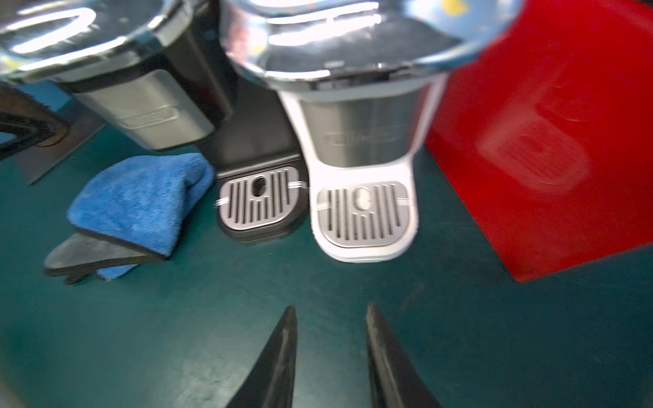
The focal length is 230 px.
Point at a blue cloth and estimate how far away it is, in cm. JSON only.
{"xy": [134, 203], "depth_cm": 27.4}
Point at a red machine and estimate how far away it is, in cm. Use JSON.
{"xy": [540, 140], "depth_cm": 15.9}
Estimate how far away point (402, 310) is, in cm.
22.9
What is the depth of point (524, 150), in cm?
17.4
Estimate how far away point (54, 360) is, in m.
0.25
